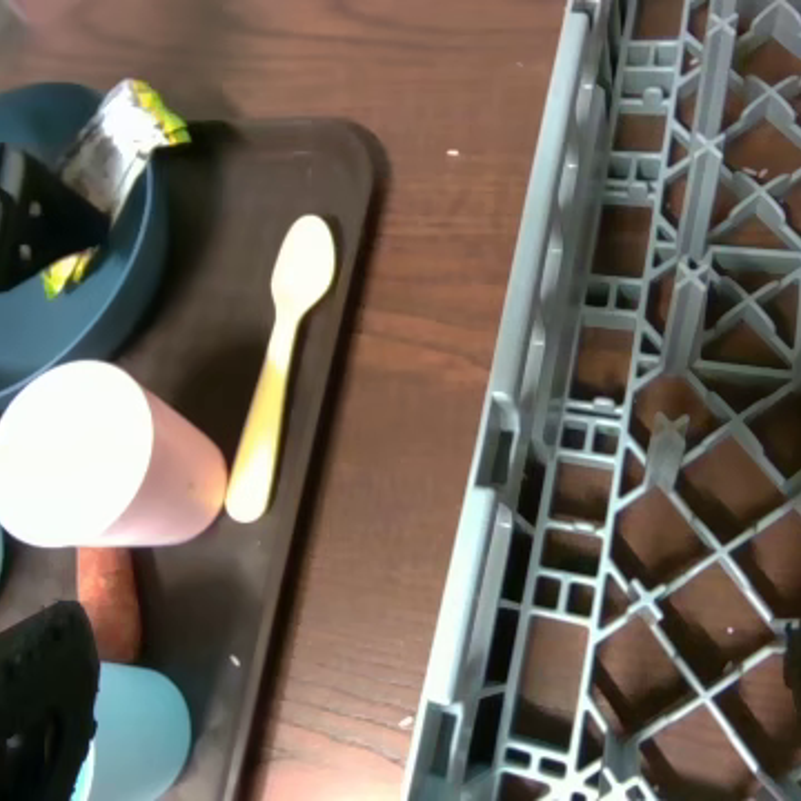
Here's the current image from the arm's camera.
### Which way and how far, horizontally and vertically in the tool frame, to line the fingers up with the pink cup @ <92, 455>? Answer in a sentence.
The gripper should go 0.135 metres left and 0.068 metres down.

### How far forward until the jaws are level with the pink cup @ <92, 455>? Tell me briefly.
0.177 metres.

